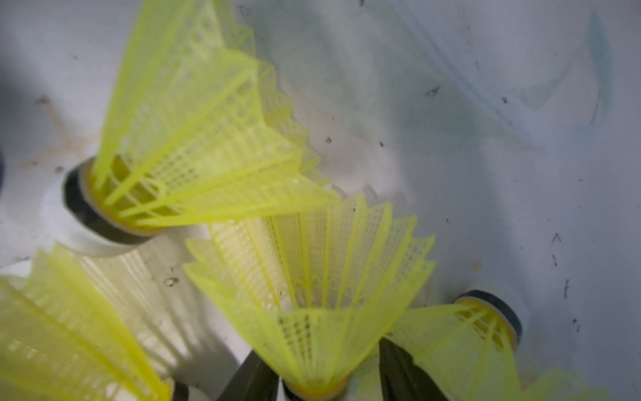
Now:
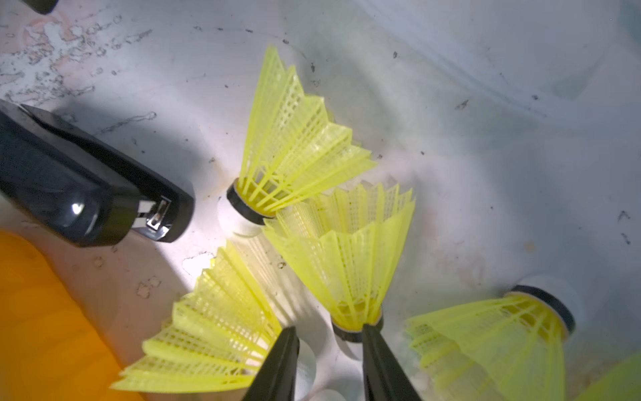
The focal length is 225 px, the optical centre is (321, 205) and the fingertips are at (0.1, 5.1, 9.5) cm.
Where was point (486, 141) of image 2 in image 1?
[449, 141]
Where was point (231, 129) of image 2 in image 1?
[87, 52]
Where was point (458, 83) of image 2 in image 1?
[431, 63]
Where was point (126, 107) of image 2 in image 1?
out of view
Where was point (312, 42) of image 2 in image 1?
out of view
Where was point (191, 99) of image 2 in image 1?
out of view
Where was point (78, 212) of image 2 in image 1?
out of view
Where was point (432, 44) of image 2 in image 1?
[410, 5]
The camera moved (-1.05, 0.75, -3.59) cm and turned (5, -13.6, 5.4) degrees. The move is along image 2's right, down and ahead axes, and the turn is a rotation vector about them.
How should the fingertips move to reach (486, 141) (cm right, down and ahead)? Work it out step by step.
Same point in image 1: (449, 141)
Lens distortion: small
Corrected for the turn = (449, 141) rotated by (-5, 13.6, -5.4) degrees = (520, 136)
Disparity in x = 520 - 486 = 34 px
Pixels from centre = 520 - 321 = 199 px
Depth = (focal length * move right - pixels from centre * move ahead) / disparity = (225 * (-1.05) - 199 * (-3.59)) / 34 = (-236.25 - (-714.41)) / 34 = 478.16 / 34 = 14.1 cm
Right of the camera ≈ 10.4 cm
Down from the camera ≈ -3.7 cm
Offset = (right, down, depth) - fingertips = (10.4, -3.7, 14.1) - (0.1, 5.1, 9.5) = (10.3, -8.8, 4.6) cm
If I closed now, would that point be between the fingertips? no
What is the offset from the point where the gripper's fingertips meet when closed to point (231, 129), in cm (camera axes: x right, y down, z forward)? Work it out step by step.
Same point in image 1: (87, 52)
Lens distortion: small
Corrected for the turn = (87, 52) rotated by (-5, 13.6, -5.4) degrees = (175, 118)
Disparity in x = 175 - 231 = -56 px
Pixels from centre = 175 - 321 = -146 px
Depth = (focal length * move right - pixels from centre * move ahead) / disparity = (225 * (-1.05) - (-146) * (-3.59)) / (-56) = (-236.25 - 524.14) / (-56) = -760.39 / (-56) = 13.6 cm
Right of the camera ≈ -5.4 cm
Down from the camera ≈ -4.3 cm
Offset = (right, down, depth) - fingertips = (-5.4, -4.3, 13.6) - (0.1, 5.1, 9.5) = (-5.5, -9.4, 4.1) cm
If I closed now, would that point be between the fingertips? no
